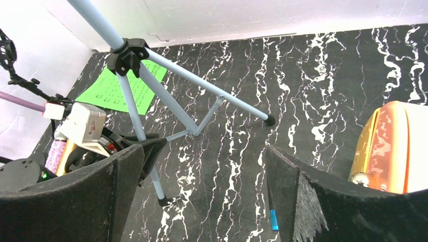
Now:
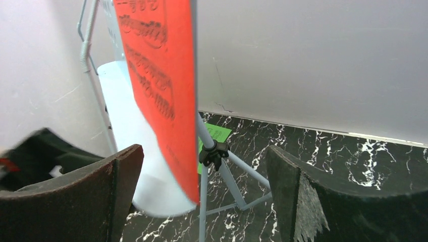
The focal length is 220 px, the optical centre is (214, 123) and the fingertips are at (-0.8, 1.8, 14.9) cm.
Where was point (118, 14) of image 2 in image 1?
out of view
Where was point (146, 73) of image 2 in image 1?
out of view
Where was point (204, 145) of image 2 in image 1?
[112, 48]
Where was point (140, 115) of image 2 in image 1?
out of view
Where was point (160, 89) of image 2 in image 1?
out of view
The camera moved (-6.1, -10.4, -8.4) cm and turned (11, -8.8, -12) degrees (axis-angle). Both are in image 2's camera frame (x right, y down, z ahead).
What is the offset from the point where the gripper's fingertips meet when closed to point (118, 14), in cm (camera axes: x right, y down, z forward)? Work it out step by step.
Same point in image 1: out of view, so can't triangulate
Depth by eye ≈ 22.4 cm
Right of the camera ≈ -9.9 cm
Down from the camera ≈ -11.3 cm
Offset = (right, down, depth) - fingertips = (-9.9, -11.3, 22.4) - (-0.8, 1.8, 14.9) = (-9.1, -13.1, 7.5) cm
If I closed now, would that point be between the fingertips? no
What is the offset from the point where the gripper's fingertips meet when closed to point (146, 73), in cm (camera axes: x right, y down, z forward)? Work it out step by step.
Same point in image 1: out of view, so can't triangulate
Depth by eye ≈ 17.6 cm
Right of the camera = (x - centre x) * depth / focal length = (146 - 214) * 17.6 / 220 = -5.4 cm
Down from the camera = (y - centre y) * depth / focal length = (73 - 123) * 17.6 / 220 = -4.0 cm
Offset = (right, down, depth) - fingertips = (-5.4, -4.0, 17.6) - (-0.8, 1.8, 14.9) = (-4.6, -5.8, 2.7) cm
If I closed now, would that point be between the fingertips? no
